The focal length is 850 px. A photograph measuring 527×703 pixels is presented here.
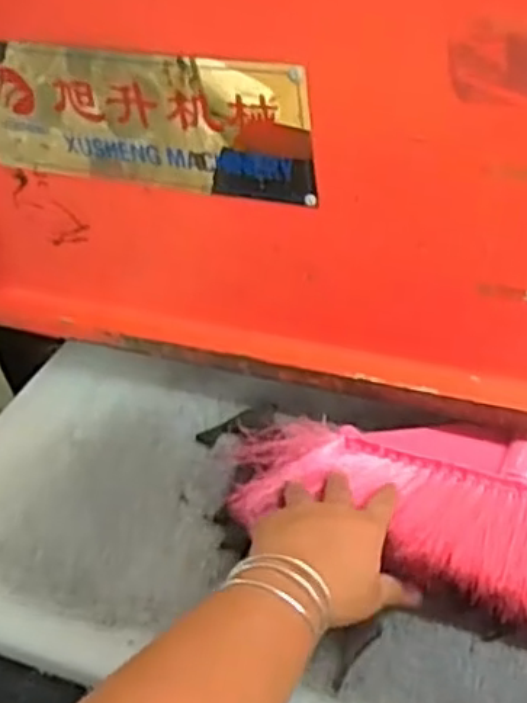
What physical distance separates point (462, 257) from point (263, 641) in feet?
0.988

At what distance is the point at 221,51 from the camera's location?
1.873 feet

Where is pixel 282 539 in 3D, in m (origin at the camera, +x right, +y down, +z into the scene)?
(0.012, 0.116, 0.523)

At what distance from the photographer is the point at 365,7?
0.507 metres

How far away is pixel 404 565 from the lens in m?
0.573

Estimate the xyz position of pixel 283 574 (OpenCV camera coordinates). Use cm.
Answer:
(1.2, 12.7, 48.4)

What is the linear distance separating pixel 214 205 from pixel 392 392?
0.660ft

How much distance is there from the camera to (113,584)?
64.3 cm

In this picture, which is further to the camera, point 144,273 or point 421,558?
point 144,273

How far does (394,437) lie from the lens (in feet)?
2.249

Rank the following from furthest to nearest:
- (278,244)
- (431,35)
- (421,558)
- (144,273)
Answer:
(144,273) → (278,244) → (421,558) → (431,35)

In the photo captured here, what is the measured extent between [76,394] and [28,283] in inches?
4.24

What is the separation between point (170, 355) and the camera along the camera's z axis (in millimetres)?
769

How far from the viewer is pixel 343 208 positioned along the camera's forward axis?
61.0cm

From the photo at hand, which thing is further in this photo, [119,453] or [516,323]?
[119,453]

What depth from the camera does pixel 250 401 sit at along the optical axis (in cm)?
77.1

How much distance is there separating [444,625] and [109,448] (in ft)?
1.066

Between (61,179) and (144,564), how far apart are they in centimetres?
31.5

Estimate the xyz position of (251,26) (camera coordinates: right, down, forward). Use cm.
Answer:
(-0.6, -20.4, 54.9)

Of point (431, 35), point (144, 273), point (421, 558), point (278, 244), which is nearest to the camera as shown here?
point (431, 35)

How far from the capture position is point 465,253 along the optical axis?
589 millimetres

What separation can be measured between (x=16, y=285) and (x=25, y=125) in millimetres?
169
